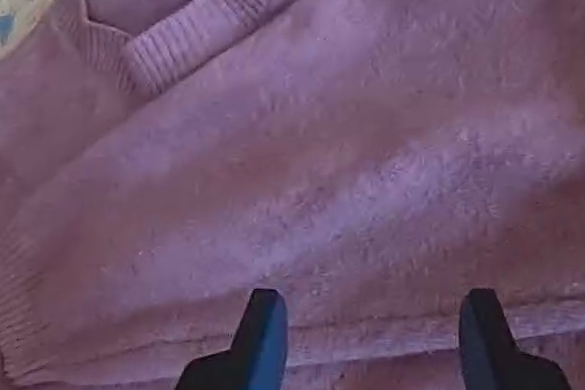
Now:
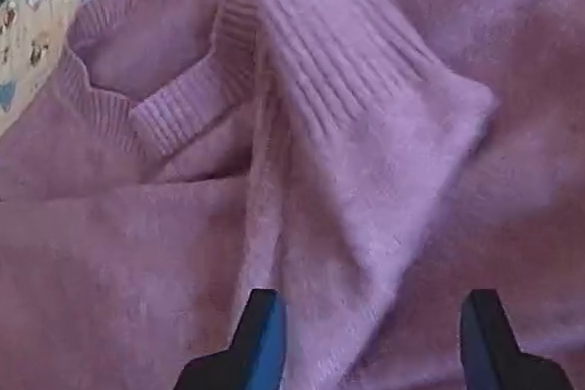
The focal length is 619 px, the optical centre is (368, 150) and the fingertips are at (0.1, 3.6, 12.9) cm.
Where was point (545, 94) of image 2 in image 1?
[578, 53]
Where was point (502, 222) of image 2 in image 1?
[523, 188]
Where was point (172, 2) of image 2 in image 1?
out of view
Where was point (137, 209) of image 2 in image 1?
[129, 151]
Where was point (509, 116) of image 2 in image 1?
[535, 73]
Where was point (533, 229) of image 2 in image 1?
[557, 198]
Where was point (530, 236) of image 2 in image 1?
[553, 206]
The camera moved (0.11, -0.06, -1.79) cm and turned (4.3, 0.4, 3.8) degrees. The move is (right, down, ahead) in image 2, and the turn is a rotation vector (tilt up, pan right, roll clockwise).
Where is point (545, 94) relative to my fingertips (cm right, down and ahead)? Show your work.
In image 1: (578, 53)
Lens distortion: too large to triangulate
Depth ≈ 18.5 cm
Right of the camera ≈ 5.5 cm
Down from the camera ≈ -1.7 cm
From the fingertips = (right, down, depth) - fingertips = (5.5, -1.7, 18.5) - (0.1, 3.6, 12.9) = (5.4, -5.3, 5.6) cm
Is that point where the fingertips would close? no
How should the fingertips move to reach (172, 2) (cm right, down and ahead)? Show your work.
In image 1: out of view, so can't triangulate
Depth ≈ 28.5 cm
Right of the camera ≈ -9.5 cm
Down from the camera ≈ -7.2 cm
From the fingertips = (right, down, depth) - fingertips = (-9.5, -7.2, 28.5) - (0.1, 3.6, 12.9) = (-9.6, -10.8, 15.6) cm
Is that point where the fingertips would close? no
